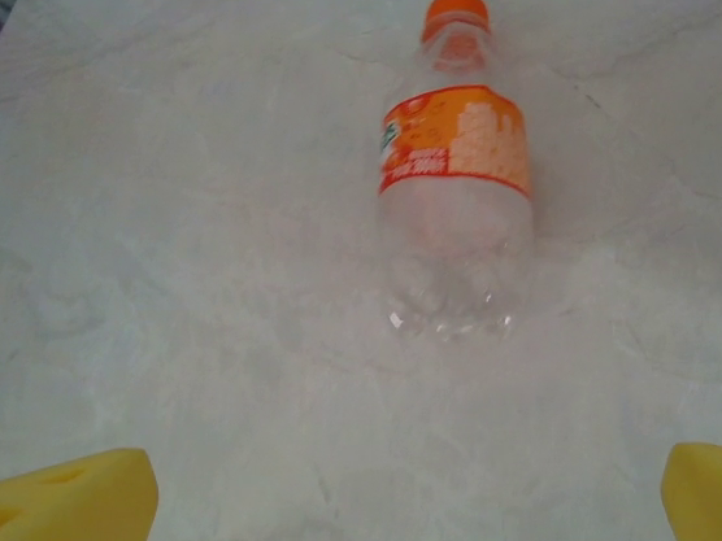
1. In the camera image, which side of the gripper is the orange-capped bottle on: left or right?
Right
2. Up or down: which image direction moves the gripper toward the orange-capped bottle?
Up
3. Should the robot shift its gripper right or left to close the space between the gripper and the orange label?
Right
